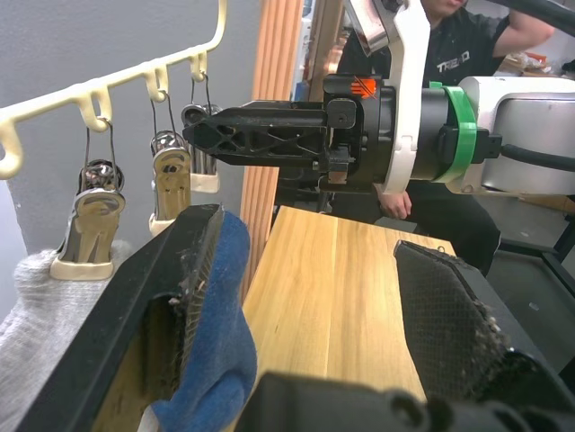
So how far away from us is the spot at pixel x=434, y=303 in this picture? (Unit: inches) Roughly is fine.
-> 3 inches
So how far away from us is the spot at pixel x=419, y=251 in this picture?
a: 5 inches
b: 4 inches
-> b: 4 inches
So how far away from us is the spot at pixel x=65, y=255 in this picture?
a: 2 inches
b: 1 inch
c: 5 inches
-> c: 5 inches
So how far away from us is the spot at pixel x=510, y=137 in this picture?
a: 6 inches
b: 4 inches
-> a: 6 inches
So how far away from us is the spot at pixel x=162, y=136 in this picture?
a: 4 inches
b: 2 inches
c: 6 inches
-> c: 6 inches
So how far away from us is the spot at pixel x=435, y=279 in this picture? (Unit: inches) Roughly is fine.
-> 3 inches
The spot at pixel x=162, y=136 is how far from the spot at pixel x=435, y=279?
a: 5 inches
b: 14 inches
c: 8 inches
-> a: 5 inches
